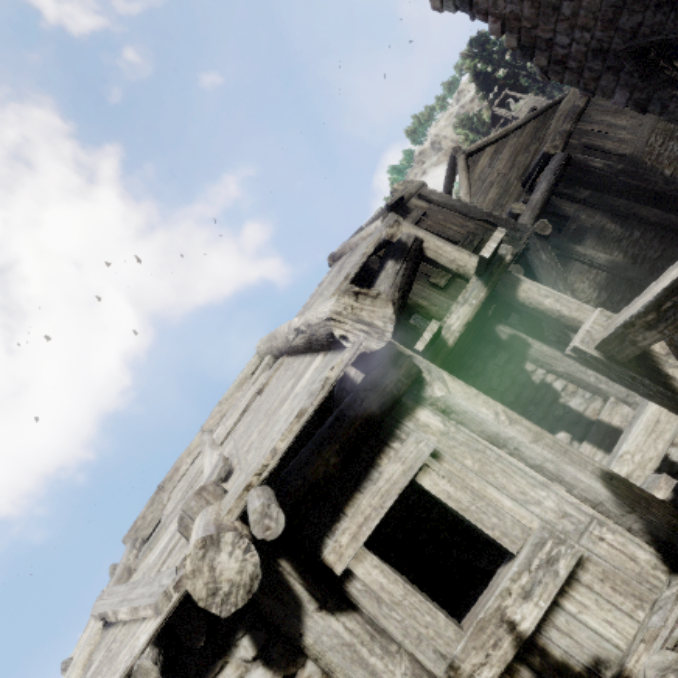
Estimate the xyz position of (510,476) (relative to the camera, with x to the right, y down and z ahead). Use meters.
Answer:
(1.40, 1.15, 4.21)

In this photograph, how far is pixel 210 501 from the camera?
4.31m

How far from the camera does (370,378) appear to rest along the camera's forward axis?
15.2 feet

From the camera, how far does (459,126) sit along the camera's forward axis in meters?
63.7

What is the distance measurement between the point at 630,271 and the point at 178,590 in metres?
17.8

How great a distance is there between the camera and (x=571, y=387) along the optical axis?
8953mm

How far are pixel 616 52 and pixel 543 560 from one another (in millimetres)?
12059

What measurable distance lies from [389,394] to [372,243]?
3.60m

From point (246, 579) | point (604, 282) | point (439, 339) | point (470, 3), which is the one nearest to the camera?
point (246, 579)

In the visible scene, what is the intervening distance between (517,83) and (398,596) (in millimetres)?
61360

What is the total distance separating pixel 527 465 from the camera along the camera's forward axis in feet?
13.8

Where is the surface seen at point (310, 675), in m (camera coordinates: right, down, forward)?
(-0.23, 2.64, 3.81)

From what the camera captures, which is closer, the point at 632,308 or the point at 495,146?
the point at 632,308

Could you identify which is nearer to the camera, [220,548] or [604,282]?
[220,548]

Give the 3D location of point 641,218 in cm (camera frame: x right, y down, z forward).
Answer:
(1011, -402, 1780)

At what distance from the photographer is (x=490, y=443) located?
432 cm

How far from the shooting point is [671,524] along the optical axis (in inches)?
152

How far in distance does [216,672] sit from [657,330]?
4.00m

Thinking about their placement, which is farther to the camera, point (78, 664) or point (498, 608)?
point (78, 664)

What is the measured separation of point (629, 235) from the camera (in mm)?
17894

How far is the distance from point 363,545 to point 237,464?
1.66 m

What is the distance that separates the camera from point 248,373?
9.83m

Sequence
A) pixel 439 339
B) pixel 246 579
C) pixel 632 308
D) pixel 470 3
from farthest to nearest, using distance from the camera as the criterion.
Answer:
pixel 470 3
pixel 439 339
pixel 246 579
pixel 632 308
